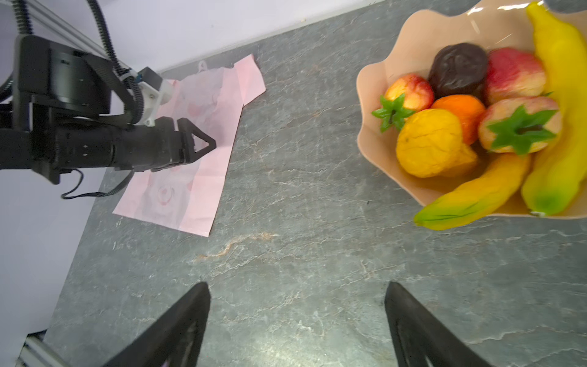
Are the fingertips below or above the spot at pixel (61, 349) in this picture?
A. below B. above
B

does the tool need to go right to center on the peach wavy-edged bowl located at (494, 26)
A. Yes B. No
A

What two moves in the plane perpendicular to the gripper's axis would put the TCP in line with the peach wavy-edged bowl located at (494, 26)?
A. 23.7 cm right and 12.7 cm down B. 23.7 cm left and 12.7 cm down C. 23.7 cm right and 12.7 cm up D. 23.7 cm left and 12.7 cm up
C

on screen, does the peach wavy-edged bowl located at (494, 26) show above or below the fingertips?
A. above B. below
A

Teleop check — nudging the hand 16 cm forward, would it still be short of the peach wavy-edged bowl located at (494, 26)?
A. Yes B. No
A

